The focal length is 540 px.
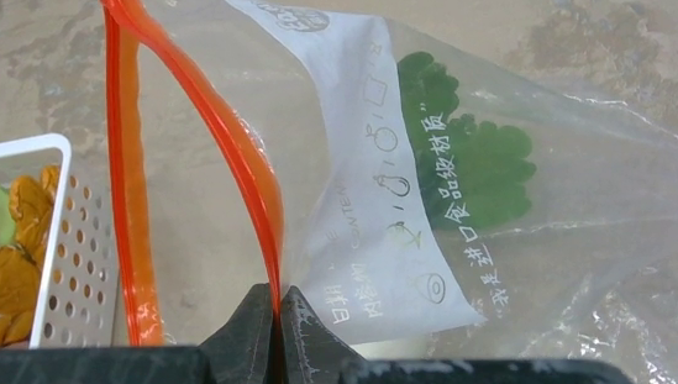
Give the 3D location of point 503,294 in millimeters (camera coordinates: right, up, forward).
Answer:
(90, -57, 312)

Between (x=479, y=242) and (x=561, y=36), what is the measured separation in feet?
0.538

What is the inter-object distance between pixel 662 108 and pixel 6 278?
1.313 ft

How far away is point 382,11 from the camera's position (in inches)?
16.44

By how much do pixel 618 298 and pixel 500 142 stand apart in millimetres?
107

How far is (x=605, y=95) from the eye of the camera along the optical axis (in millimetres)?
353

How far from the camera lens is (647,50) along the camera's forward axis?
0.362 meters

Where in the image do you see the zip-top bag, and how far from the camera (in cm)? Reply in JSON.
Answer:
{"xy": [518, 183], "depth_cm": 33.1}

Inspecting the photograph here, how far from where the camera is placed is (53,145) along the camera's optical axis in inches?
12.17

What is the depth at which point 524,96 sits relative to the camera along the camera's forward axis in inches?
14.21

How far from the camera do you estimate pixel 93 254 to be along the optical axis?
0.322m

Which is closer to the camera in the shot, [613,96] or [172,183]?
[613,96]

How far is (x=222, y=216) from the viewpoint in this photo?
364 millimetres

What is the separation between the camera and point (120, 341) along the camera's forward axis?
0.337 meters

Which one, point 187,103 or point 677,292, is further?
point 187,103

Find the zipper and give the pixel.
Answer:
[227, 126]

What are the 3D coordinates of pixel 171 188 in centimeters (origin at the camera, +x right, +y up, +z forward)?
(-12.3, 0.3, 38.1)

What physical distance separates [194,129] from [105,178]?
3.08 inches

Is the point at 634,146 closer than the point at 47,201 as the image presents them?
No
